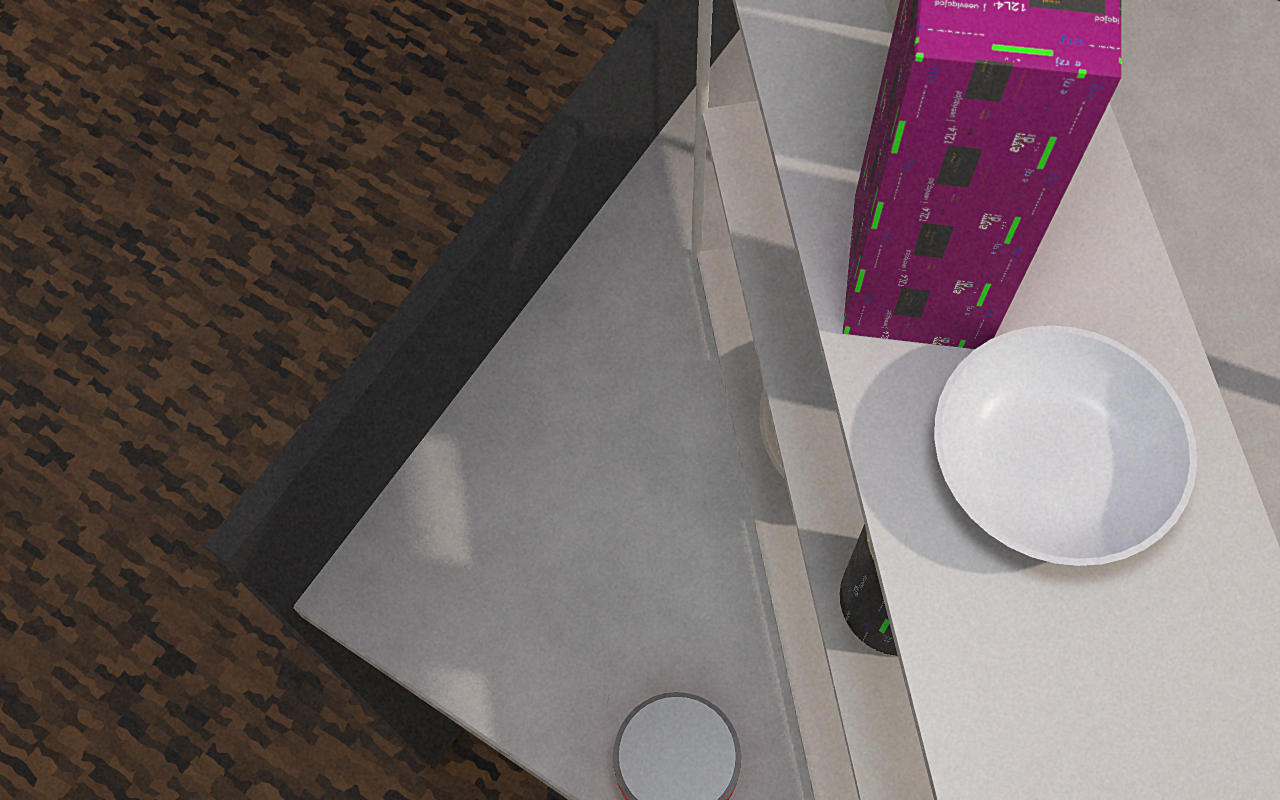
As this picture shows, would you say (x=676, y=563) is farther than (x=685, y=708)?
Yes

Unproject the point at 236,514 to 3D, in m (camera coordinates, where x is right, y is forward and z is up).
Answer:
(-0.256, 0.858, -0.073)

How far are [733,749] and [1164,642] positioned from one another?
386 millimetres

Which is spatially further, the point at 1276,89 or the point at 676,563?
the point at 1276,89

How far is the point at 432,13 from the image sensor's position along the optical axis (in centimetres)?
205.2

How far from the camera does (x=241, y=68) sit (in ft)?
6.615

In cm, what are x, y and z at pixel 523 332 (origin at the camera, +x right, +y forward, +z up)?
(-9.1, 106.0, 5.3)

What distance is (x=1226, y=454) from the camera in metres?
0.597

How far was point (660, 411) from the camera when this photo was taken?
1.030 metres

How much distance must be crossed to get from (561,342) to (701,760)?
1.126ft

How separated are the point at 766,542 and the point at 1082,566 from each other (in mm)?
415

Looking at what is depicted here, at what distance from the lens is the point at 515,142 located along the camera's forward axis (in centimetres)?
195.3

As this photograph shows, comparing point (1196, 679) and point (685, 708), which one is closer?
point (1196, 679)

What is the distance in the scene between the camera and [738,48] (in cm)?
116.9

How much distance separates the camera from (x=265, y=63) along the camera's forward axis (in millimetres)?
2019

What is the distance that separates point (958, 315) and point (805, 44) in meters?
0.185

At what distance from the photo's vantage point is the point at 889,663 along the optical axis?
0.752m
